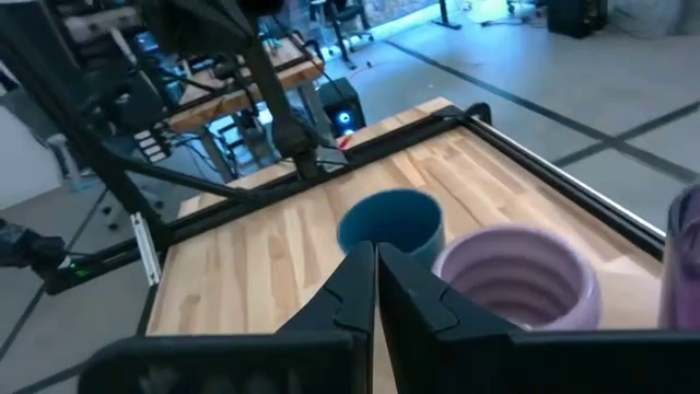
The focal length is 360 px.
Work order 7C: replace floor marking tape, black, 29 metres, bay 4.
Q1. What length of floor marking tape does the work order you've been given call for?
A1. The work order calls for 29 metres of floor marking tape.

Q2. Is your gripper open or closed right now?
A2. My gripper looks closed, with its two black fingers touching or nearly touching.

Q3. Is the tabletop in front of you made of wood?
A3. Yes, the tabletop looks like it's made of light wooden strips.

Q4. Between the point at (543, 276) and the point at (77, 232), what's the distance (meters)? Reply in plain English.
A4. Somewhere around 3.48 meters.

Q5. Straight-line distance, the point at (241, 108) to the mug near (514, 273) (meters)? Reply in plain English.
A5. Looks like 1.63 meters.

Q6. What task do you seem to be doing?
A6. I seem to be reaching for the cups on the table, perhaps to pick up or move one of them.

